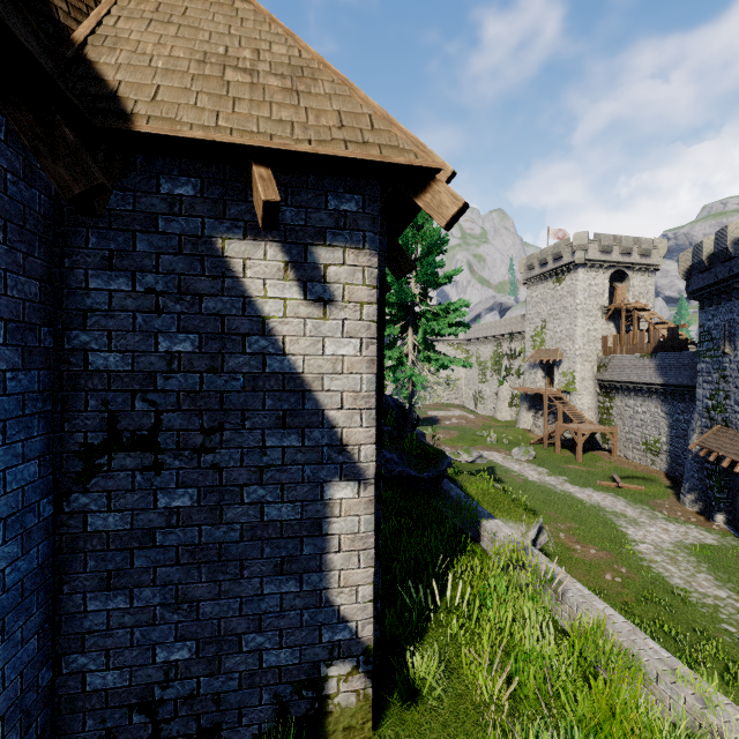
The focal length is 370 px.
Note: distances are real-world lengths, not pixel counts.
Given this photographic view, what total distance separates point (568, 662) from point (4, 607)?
620 cm

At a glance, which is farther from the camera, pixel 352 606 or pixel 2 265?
pixel 352 606

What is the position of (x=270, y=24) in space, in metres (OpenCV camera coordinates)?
(-1.25, -4.38, 4.70)

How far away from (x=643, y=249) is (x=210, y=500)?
50739 mm

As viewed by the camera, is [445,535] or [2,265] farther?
[445,535]

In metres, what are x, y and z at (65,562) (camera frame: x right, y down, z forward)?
(-2.80, 1.78, 3.40)

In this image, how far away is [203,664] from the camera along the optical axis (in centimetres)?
364

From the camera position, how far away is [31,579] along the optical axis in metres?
3.10

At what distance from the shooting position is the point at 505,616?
222 inches

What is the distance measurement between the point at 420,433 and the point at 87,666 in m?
13.3

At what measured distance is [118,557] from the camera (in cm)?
348

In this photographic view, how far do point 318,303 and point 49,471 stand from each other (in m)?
2.86

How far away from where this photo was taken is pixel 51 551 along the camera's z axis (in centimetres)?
334

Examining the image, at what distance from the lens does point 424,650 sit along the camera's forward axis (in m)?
5.30

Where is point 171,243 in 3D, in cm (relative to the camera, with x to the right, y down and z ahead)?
(-189, -121, 352)

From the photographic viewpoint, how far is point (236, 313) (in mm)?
3643

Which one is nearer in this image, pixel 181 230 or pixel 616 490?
pixel 181 230

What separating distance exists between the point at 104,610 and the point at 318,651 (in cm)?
210

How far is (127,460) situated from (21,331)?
136 centimetres

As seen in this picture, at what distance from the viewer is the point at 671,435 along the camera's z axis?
99.0 feet

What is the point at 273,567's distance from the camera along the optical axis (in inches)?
148

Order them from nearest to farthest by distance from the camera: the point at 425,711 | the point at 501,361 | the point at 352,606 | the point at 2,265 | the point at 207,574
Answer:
the point at 2,265
the point at 207,574
the point at 352,606
the point at 425,711
the point at 501,361

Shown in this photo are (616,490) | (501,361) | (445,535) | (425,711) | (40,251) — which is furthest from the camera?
(501,361)
